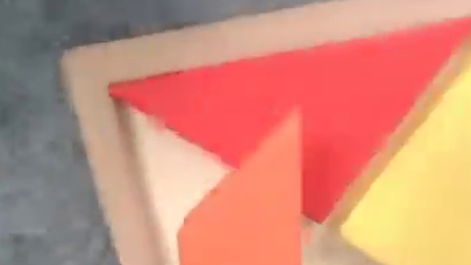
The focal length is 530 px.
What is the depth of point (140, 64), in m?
0.130
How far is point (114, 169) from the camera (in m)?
0.140
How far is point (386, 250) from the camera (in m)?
0.165
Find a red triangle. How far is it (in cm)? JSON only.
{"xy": [351, 102], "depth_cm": 14.4}
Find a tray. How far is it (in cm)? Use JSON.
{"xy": [94, 115], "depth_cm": 13.2}
